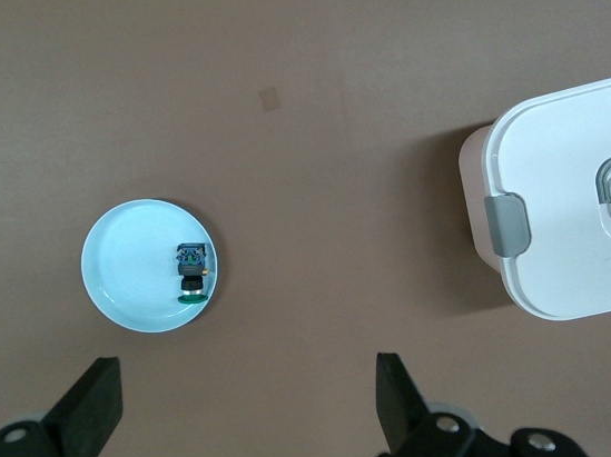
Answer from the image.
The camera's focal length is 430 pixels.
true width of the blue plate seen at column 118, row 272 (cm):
18.4
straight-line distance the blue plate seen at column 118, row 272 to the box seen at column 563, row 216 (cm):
54.2
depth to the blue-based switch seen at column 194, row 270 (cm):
56.7
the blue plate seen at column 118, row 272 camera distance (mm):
597
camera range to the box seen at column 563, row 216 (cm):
42.9
